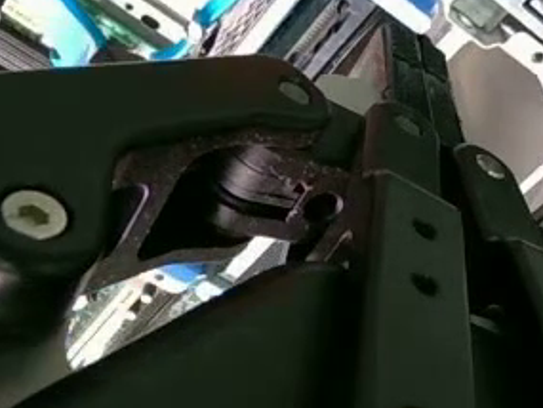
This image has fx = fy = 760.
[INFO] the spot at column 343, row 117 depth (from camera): 5 in
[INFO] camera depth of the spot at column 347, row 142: 5 in
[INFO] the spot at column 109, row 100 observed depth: 4 in
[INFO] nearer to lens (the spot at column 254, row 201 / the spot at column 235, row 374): The spot at column 235, row 374
